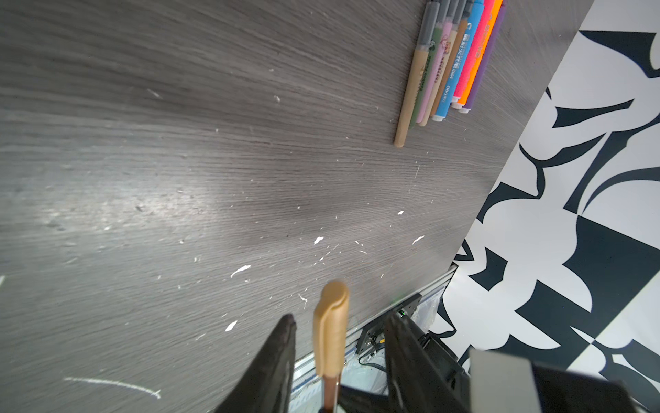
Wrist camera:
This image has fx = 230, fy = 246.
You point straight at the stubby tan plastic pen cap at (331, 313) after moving 0.2cm to the left and 0.6cm up.
